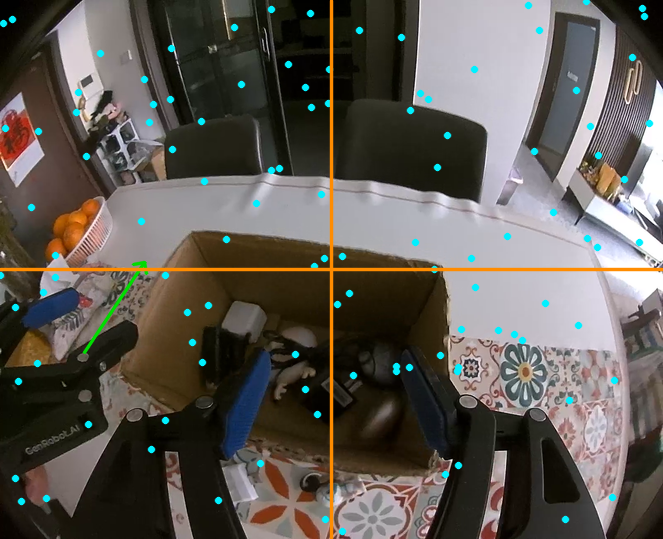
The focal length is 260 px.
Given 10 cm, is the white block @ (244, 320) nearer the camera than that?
no

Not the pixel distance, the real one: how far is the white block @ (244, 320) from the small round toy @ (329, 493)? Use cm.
The distance is about 21.8 cm.

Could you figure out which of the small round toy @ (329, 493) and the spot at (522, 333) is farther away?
The spot at (522, 333) is deeper.

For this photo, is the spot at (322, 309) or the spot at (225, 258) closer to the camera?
That would be the spot at (225, 258).

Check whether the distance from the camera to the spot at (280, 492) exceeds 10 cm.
yes

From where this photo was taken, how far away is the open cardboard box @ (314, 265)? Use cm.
It's 21.4 cm away.

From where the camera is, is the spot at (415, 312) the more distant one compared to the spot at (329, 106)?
no

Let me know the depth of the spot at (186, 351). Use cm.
Maybe 23.0 cm.

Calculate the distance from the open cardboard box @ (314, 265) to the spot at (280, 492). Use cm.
About 25.4 cm.

